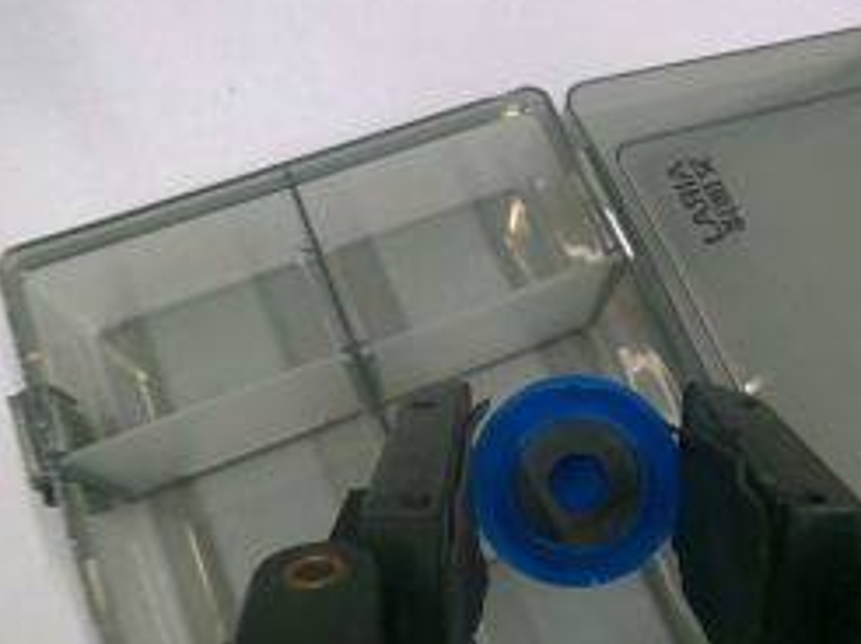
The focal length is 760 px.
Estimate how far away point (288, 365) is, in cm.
20.3
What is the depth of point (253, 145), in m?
0.221
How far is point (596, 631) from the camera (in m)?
0.191
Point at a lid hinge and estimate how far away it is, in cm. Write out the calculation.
Location: (50, 421)
Endpoints: (22, 452), (89, 434)
Apparent size = sqrt((89 - 22)^2 + (452 - 434)^2) = 69 px
True size: about 1.5 cm
Distance = focal length * true size / apparent size = 760 * 1.5 / 69 = 16.5 cm
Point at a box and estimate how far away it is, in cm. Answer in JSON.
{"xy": [771, 229], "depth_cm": 21.2}
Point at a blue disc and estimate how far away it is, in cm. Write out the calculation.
Location: (586, 400)
Endpoints: (575, 376), (575, 586)
Apparent size = 586 - 376 = 210 px
True size: about 2.4 cm
Distance = focal length * true size / apparent size = 760 * 2.4 / 210 = 8.7 cm
